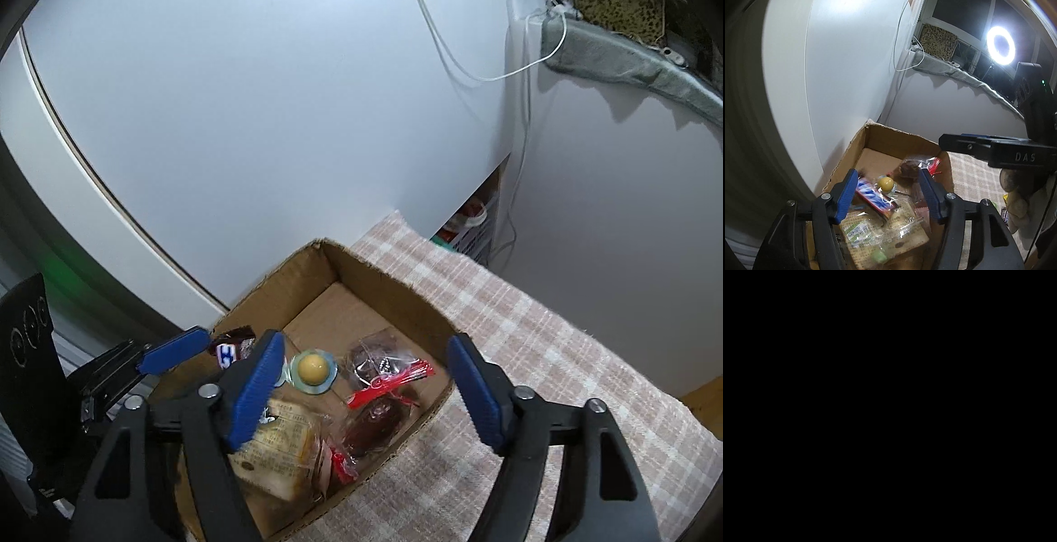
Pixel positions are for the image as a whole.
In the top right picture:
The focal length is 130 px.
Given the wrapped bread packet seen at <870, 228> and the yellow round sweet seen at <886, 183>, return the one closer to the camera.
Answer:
The wrapped bread packet
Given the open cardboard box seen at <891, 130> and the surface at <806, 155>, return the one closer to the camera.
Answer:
The surface at <806, 155>
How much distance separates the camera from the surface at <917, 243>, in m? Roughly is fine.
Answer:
Roughly 0.12 meters
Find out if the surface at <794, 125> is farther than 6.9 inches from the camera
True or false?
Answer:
False
